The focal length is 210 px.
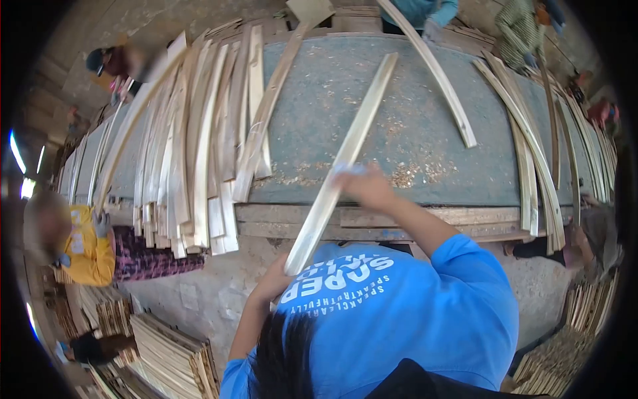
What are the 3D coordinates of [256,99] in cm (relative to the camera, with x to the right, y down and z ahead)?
(-24.1, -38.8, 70.5)

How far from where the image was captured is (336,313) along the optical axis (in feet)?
0.738

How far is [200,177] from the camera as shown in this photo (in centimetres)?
60.9

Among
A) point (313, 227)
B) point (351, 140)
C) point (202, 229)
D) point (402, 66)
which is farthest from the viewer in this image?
point (402, 66)

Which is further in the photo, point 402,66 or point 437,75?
point 402,66

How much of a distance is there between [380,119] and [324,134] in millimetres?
201

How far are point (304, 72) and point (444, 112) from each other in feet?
1.889

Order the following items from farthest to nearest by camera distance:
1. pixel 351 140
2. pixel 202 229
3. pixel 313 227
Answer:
1. pixel 202 229
2. pixel 351 140
3. pixel 313 227

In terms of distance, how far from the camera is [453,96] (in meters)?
0.556

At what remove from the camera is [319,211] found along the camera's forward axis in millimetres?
477

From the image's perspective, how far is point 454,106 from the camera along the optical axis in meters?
0.555

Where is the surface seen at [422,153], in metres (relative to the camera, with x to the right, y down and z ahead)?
(0.344, -0.152, 0.601)

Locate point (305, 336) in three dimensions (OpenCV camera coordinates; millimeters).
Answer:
(-14, 158, 197)

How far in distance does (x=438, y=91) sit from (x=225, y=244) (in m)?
0.984

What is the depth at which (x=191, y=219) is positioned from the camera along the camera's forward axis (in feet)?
1.862

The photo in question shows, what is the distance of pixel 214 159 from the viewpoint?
64.3 centimetres

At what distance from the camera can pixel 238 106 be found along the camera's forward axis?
0.703m

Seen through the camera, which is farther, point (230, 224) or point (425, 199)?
point (230, 224)

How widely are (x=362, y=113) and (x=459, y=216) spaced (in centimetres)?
44.3

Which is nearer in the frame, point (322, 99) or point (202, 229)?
point (202, 229)

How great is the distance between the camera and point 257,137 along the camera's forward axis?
64.9 centimetres

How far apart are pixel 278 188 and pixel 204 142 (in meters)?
0.331

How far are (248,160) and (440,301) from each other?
0.639 metres
